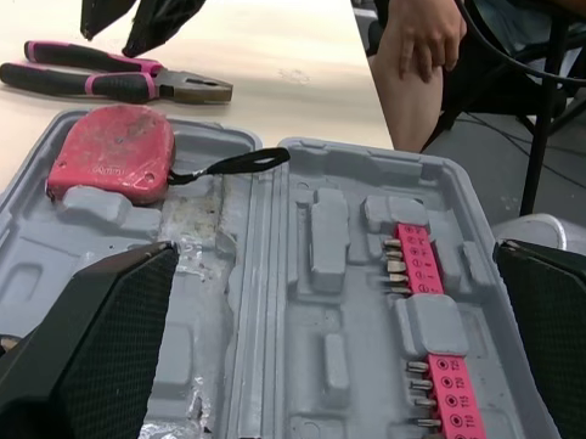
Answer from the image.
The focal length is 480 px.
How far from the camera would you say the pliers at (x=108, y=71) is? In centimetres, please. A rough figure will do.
35 centimetres

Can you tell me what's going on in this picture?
A grey moulded tool case lies on a pale table with a tape measure and screwdriver bits in it, pliers nearby, dark gripper fingers at the edges and part of a person in the background.

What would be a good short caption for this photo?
Pink tools and a grey case

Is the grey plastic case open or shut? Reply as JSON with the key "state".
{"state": "open"}

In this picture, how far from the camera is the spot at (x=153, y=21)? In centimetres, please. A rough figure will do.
22 centimetres

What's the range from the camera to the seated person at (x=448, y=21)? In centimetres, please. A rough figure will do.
66 centimetres

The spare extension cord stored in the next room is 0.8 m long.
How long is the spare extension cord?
0.8 m

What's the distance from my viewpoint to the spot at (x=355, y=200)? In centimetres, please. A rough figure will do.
27 centimetres

